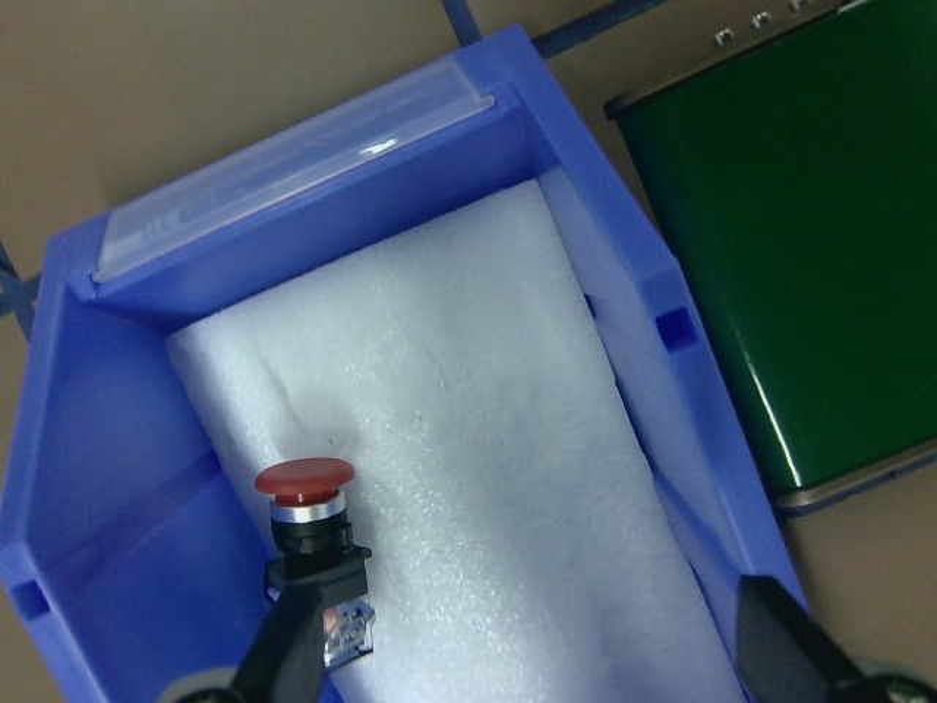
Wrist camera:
does the tool need to go right to center on the red button at (300, 482)
(Y/N)
Answer: N
Forward distance along the approach axis, fingertips to the red button at (300, 482)? A rough figure will do.
Answer: 9 centimetres
